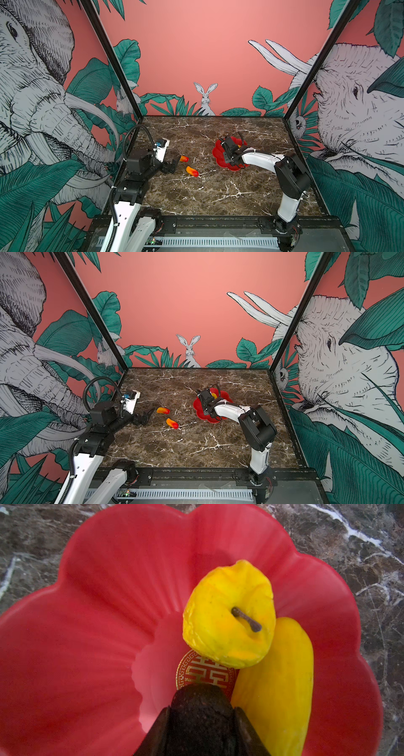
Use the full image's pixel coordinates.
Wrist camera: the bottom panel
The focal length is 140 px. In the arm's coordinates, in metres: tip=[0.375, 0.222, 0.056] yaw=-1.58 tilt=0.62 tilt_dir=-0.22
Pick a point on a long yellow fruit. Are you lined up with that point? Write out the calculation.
Long yellow fruit: pixel (278, 678)
Spot straight below the gripper: (199, 713)
Offset right in the picture ≈ 0.051 m
Offset up in the picture ≈ 0.021 m
Picture right, in the arm's axes = (cos(yaw), sin(yaw)) = (cos(-1.58), sin(-1.58)) = (-0.009, -1.000)
Picture up, in the arm's axes = (-sin(yaw), cos(yaw)) = (1.000, -0.009)
Move = offset right × picture right + offset up × picture up = 0.051 × (-0.009, -1.000) + 0.021 × (1.000, -0.009) = (0.021, -0.051) m
Target = tip + move = (0.375, 0.222) + (0.021, -0.051) = (0.396, 0.171) m
Distance to move = √(0.021² + (-0.051)²) = 0.055 m
Lined up (within 0.02 m)? 0.055 ≥ 0.02, so no
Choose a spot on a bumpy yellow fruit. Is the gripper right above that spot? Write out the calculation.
Bumpy yellow fruit: pixel (227, 617)
Spot straight below the gripper: (199, 713)
Offset right in the picture ≈ 0.013 m
Offset up in the picture ≈ 0.056 m
Picture right, in the arm's axes = (cos(yaw), sin(yaw)) = (cos(-1.58), sin(-1.58)) = (-0.009, -1.000)
Picture up, in the arm's axes = (-sin(yaw), cos(yaw)) = (1.000, -0.009)
Move = offset right × picture right + offset up × picture up = 0.013 × (-0.009, -1.000) + 0.056 × (1.000, -0.009) = (0.056, -0.014) m
Target = tip + move = (0.375, 0.222) + (0.056, -0.014) = (0.431, 0.208) m
Distance to move = √(0.056² + (-0.014)²) = 0.058 m
Lined up (within 0.02 m)? 0.058 ≥ 0.02, so no
